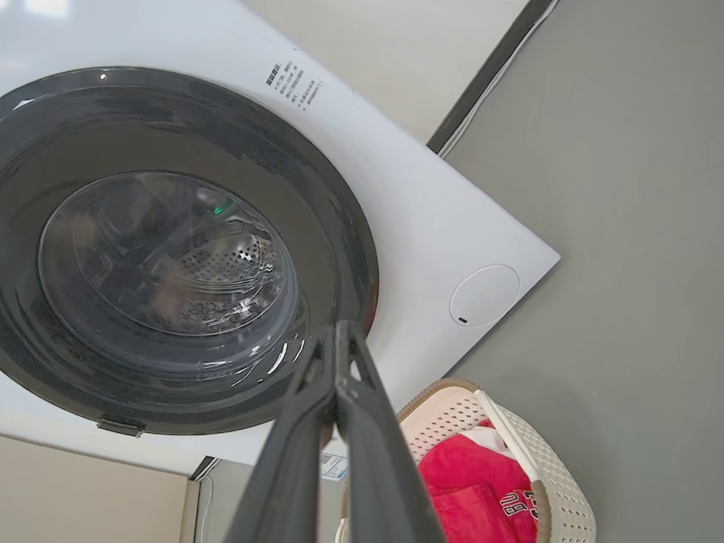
### Any idea how far point (350,284) is from point (557,111)?
[A] 22.4 in [B] 11.1 in [C] 2.7 in [D] 5.5 in
[A] 22.4 in

### Report the depth value at point (662,483).
[A] 6.7 in [B] 14.6 in
[B] 14.6 in

### Point (326,152) vs point (513,256): is the first one nearer the camera?
[A] No [B] Yes
[B] Yes

### So how far away from us is point (424,281) in this picture?
[A] 33.1 in [B] 6.6 in [C] 11.3 in [D] 19.4 in
[D] 19.4 in

### If you measured straight from point (513,256) to point (424,281) with a ruler, what would you get?
[A] 4.7 in [B] 2.6 in [C] 1.5 in [D] 0.8 in
[A] 4.7 in

